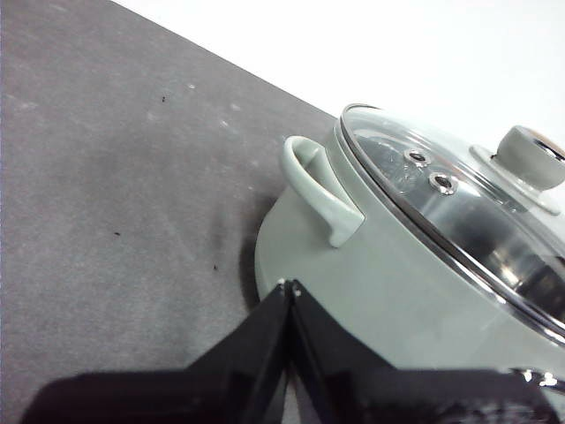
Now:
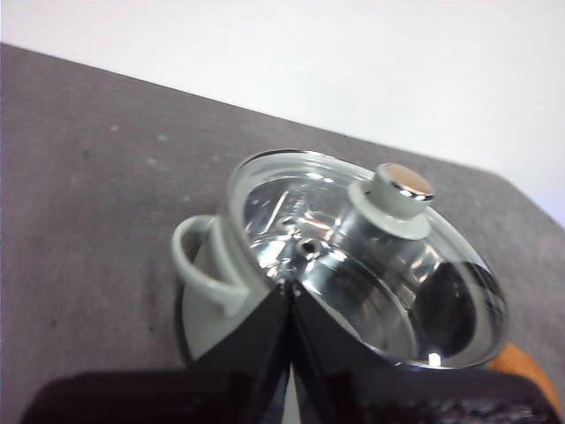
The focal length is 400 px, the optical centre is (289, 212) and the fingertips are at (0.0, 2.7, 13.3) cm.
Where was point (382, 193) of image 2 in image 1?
[519, 151]
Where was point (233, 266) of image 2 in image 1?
[346, 188]
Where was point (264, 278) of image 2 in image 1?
[389, 202]
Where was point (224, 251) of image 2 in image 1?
[333, 173]
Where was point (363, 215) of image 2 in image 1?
[492, 172]
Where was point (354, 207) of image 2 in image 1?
[482, 162]
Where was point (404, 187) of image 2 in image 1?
[548, 146]
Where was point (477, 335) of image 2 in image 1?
out of view
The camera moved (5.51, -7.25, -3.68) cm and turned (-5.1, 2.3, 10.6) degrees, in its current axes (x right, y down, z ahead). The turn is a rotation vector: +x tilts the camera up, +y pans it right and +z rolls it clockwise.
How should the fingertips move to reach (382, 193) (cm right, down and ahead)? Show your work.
Same point in image 1: (519, 151)
Lens distortion: small
With the camera's turn undone = (519, 151) rotated by (5.1, -2.3, -10.6) degrees = (485, 76)
Disparity in y = 76 - 193 = -117 px
Pixels from centre = 76 - 212 = -136 px
Depth = (focal length × move down - pixels from centre × move ahead) / disparity = (400 × (-7.25) - (-136) × (-3.68)) / (-117) = (-2900 - 500.48) / (-117) = -3400.48 / (-117) = 29.1 cm
Right of the camera = (x - centre x) × depth / focal length = (382 - 289) × 29.1 / 400 = 6.8 cm
Down from the camera = (y - centre y) × depth / focal length = (193 - 212) × 29.1 / 400 = -1.4 cm
Offset = (right, down, depth) - fingertips = (6.8, -1.4, 29.1) - (0.0, 2.7, 13.3) = (6.8, -4.1, 15.8) cm
If I closed now, would that point be between the fingertips? no
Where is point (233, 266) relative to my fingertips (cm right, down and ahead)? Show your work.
Same point in image 1: (346, 188)
Lens distortion: small
With the camera's turn undone = (346, 188) rotated by (5.1, -2.3, -10.6) degrees = (322, 144)
Disparity in y = 144 - 266 = -122 px
Pixels from centre = 144 - 212 = -68 px
Depth = (focal length × move down - pixels from centre × move ahead) / disparity = (400 × (-7.25) - (-68) × (-3.68)) / (-122) = (-2900 - 250.24) / (-122) = -3150.24 / (-122) = 25.8 cm
Right of the camera = (x - centre x) × depth / focal length = (233 - 289) × 25.8 / 400 = -3.6 cm
Down from the camera = (y - centre y) × depth / focal length = (266 - 212) × 25.8 / 400 = 3.5 cm
Offset = (right, down, depth) - fingertips = (-3.6, 3.5, 25.8) - (0.0, 2.7, 13.3) = (-3.6, 0.8, 12.5) cm
If I closed now, would that point be between the fingertips? no
